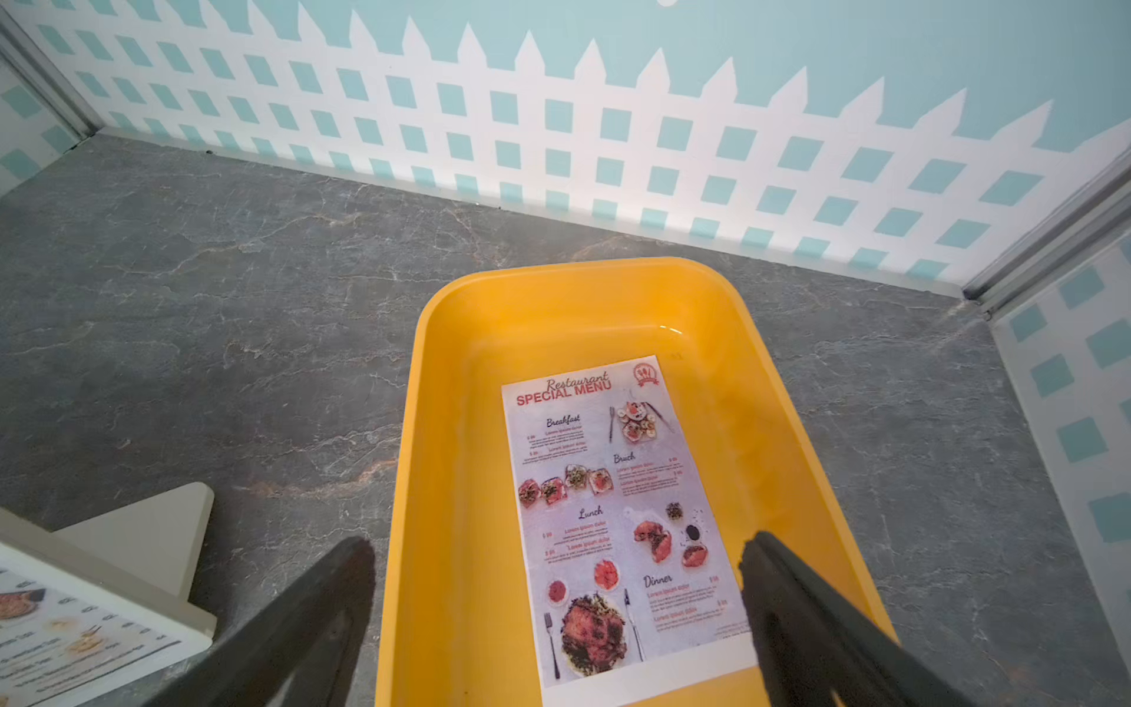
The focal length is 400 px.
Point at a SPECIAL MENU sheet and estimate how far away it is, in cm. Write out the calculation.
Location: (611, 520)
Opposite edges: (523, 553), (714, 514)
Apparent size = √((714 - 523)² + (553 - 514)²) = 195 px
Actual size ≈ 14.1 cm
Distance from the camera = focal length · actual size / apparent size = 400 · 14.1 / 195 = 28.9 cm
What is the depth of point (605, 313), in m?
0.372
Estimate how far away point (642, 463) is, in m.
0.311
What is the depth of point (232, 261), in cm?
42.5
